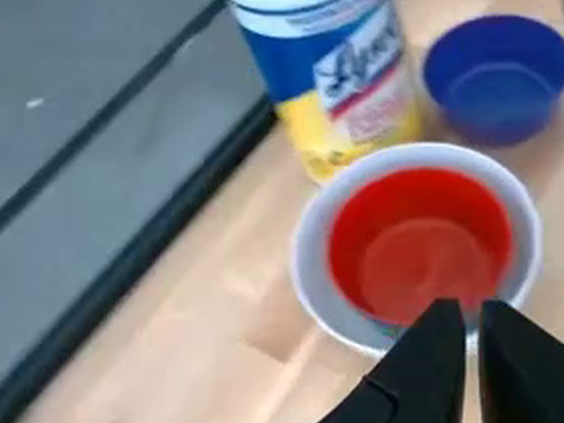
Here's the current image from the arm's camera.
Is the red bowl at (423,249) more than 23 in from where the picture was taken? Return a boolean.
False
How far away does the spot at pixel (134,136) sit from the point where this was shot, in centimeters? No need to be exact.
186 cm
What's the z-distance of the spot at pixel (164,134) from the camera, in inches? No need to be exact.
72 in
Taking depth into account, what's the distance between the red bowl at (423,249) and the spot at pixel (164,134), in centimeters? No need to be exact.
146 cm
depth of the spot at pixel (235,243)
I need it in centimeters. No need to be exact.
52 cm
